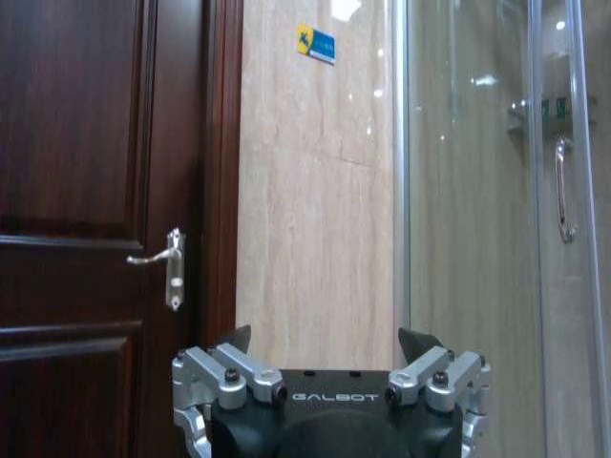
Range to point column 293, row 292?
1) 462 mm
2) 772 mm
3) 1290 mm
2

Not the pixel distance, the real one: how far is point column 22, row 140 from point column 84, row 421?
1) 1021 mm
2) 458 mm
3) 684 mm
2

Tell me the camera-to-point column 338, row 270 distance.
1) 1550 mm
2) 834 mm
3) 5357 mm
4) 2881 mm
2

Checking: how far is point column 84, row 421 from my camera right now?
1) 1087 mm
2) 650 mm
2

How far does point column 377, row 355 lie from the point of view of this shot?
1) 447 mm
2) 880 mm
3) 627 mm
2

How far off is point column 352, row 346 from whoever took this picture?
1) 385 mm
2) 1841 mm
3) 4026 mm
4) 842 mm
4

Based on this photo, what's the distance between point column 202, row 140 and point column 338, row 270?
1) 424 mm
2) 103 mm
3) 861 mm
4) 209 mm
1

